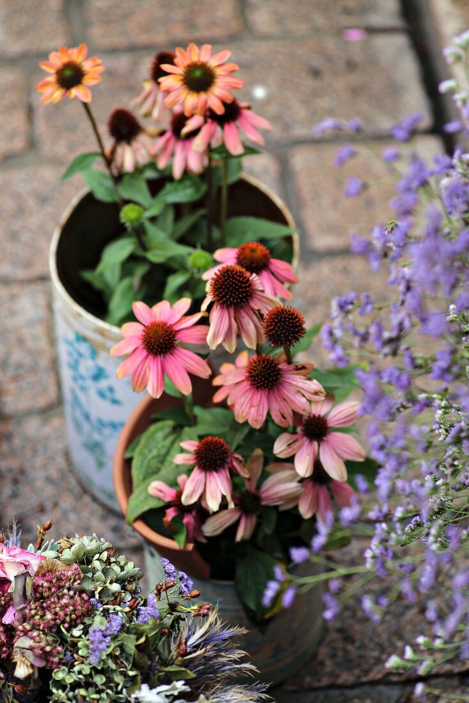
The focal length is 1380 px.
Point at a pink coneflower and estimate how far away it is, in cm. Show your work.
Position in the image: (271, 390)
Opposite edges: (229, 393), (321, 386)
Size in the image = sqrt((321 - 229)^2 + (393 - 386)^2) = 92 px
Real size: about 7.0 cm
Distance = focal length * real size / size in the image = 1380 * 7.0 / 92 = 105.0 cm
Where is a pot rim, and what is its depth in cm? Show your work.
Position in the image: (112, 327)
Opposite edges: (50, 276), (289, 211)
Size in the image = sqrt((289 - 50)^2 + (276 - 211)^2) = 248 px
Real size: about 23.4 cm
Distance = focal length * real size / size in the image = 1380 * 23.4 / 248 = 130.2 cm
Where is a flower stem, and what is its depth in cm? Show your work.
Position in the image: (102, 149)
Opposite edges: (85, 103), (123, 204)
Size in the image = sqrt((123 - 85)^2 + (204 - 103)^2) = 108 px
Real size: about 9.5 cm
Distance = focal length * real size / size in the image = 1380 * 9.5 / 108 = 121.4 cm
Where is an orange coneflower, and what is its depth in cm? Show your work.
Position in the image: (200, 80)
Opposite edges: (160, 84), (239, 78)
Size in the image = sqrt((239 - 160)^2 + (84 - 78)^2) = 79 px
Real size: about 6.6 cm
Distance = focal length * real size / size in the image = 1380 * 6.6 / 79 = 115.3 cm
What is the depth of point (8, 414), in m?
1.575
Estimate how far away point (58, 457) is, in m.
1.542
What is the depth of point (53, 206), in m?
1.757
